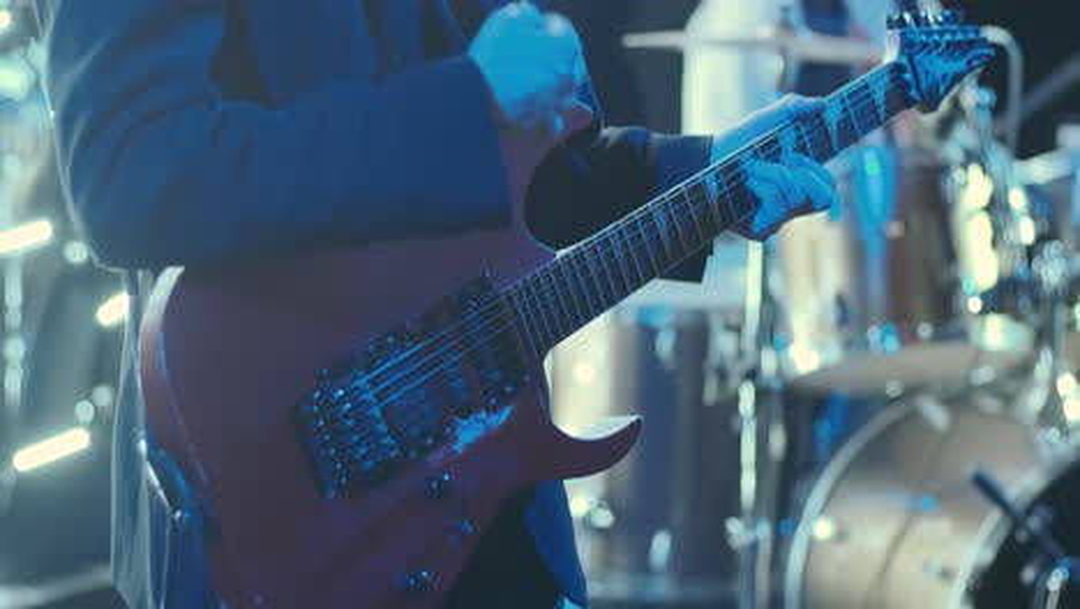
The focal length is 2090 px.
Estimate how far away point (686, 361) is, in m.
3.46
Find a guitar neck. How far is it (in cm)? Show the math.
Position in the image: (688, 215)
Opposite edges: (522, 326), (905, 72)
Size in the image = √((905 - 522)² + (326 - 72)²) = 460 px
Physical size ≈ 41.9 cm
Depth = focal length × physical size / size in the image = 2090 × 41.9 / 460 = 190.4 cm
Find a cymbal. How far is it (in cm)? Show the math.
Position in the image: (765, 42)
Opposite edges: (624, 38), (882, 51)
Size in the image = √((882 - 624)² + (51 - 38)²) = 258 px
Physical size ≈ 36.6 cm
Depth = focal length × physical size / size in the image = 2090 × 36.6 / 258 = 296.5 cm
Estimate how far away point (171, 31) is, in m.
1.65
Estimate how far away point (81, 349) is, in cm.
357.8
